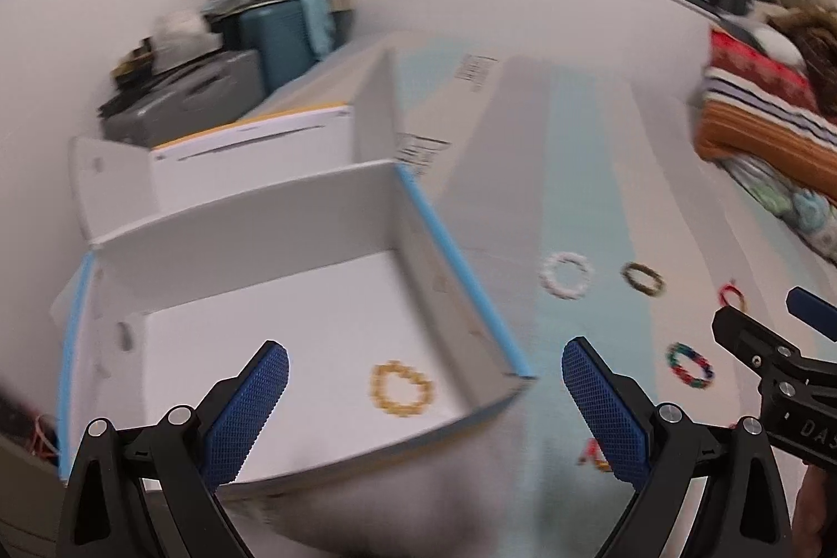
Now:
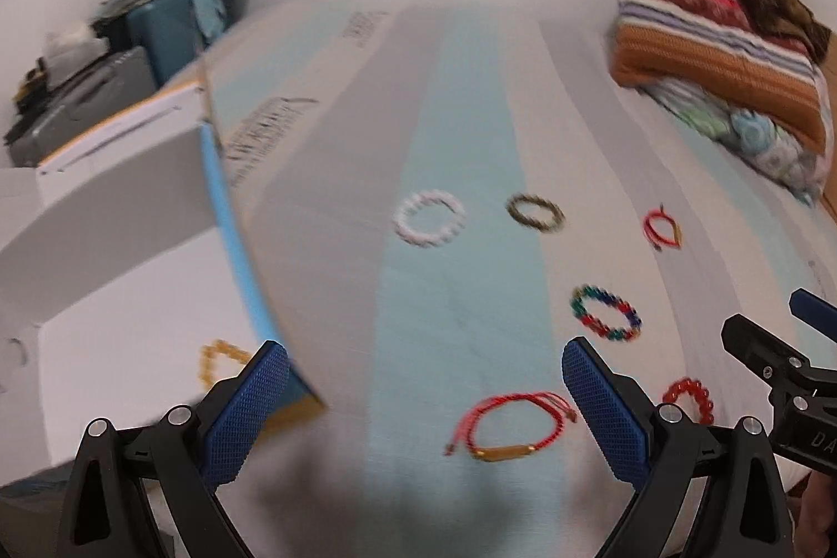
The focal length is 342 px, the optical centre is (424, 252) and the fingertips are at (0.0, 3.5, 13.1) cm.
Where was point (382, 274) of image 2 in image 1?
[536, 319]
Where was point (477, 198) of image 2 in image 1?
[601, 262]
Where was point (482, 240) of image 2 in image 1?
[607, 298]
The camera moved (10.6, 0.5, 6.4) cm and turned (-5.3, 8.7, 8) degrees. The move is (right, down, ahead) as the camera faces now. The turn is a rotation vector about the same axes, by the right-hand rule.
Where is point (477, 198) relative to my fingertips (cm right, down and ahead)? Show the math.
In image 1: (601, 262)
Lens distortion: too large to triangulate
Depth ≈ 36.9 cm
Right of the camera ≈ 5.9 cm
Down from the camera ≈ -5.9 cm
Offset = (right, down, depth) - fingertips = (5.9, -5.9, 36.9) - (0.0, 3.5, 13.1) = (5.9, -9.4, 23.8) cm
If I closed now, would that point be between the fingertips? no
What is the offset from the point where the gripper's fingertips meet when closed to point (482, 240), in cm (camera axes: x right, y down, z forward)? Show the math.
In image 1: (607, 298)
Lens distortion: too large to triangulate
Depth ≈ 32.8 cm
Right of the camera = (x - centre x) · depth / focal length = (482 - 424) · 32.8 / 342 = 5.6 cm
Down from the camera = (y - centre y) · depth / focal length = (240 - 252) · 32.8 / 342 = -1.2 cm
Offset = (right, down, depth) - fingertips = (5.6, -1.2, 32.8) - (0.0, 3.5, 13.1) = (5.6, -4.7, 19.7) cm
If I closed now, would that point be between the fingertips? no
